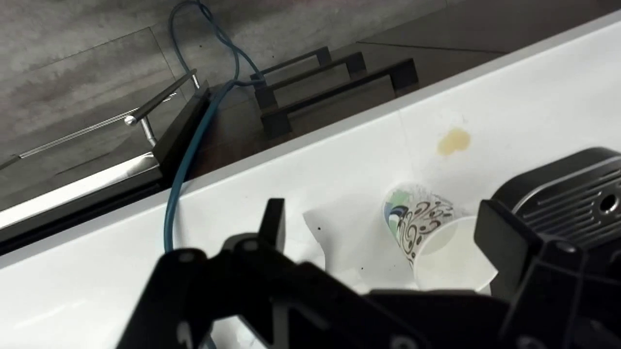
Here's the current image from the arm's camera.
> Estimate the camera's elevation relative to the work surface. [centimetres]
35.0 cm
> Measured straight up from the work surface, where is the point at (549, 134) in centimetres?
0.0 cm
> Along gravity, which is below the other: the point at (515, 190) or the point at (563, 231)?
the point at (515, 190)
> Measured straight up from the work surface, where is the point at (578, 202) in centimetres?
3.9 cm
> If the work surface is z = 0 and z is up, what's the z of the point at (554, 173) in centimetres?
2.2 cm
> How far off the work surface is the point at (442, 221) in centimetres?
10.7 cm
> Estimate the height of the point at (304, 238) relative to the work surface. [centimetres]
4.2 cm
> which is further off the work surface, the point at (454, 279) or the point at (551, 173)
the point at (454, 279)
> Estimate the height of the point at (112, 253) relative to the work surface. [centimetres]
0.0 cm
